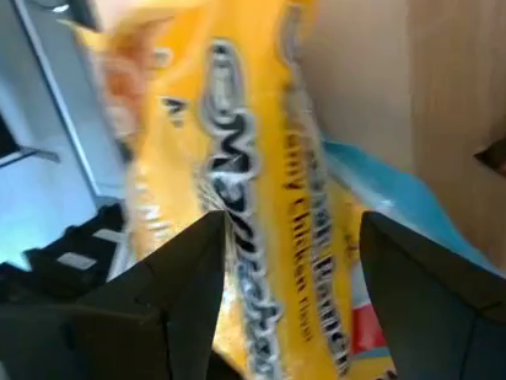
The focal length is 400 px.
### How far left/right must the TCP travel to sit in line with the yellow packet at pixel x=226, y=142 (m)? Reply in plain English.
Roughly 0.018 meters left.

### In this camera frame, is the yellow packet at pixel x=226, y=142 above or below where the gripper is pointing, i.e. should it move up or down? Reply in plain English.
Needs to go up.

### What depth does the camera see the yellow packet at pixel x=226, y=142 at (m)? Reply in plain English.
About 0.096 meters.

